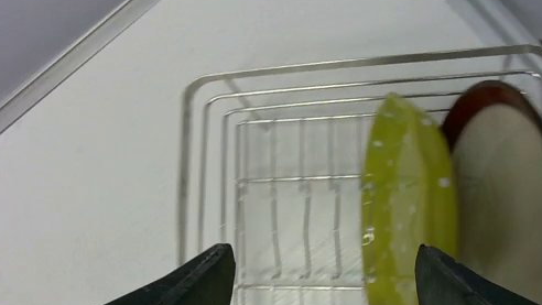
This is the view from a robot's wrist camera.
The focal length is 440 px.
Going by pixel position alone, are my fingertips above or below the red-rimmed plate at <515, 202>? below
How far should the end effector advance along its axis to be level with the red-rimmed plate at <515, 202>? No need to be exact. 10 centimeters
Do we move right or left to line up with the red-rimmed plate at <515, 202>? right
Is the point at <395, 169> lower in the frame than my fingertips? no
